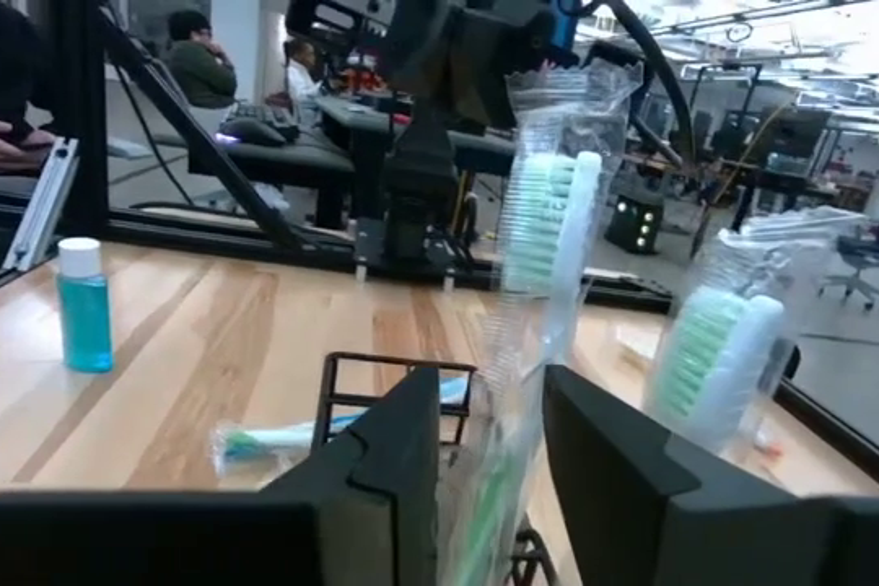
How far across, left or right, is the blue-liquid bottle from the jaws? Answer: 244 mm to the left.
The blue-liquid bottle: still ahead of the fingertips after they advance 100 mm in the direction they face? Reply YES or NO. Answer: YES.
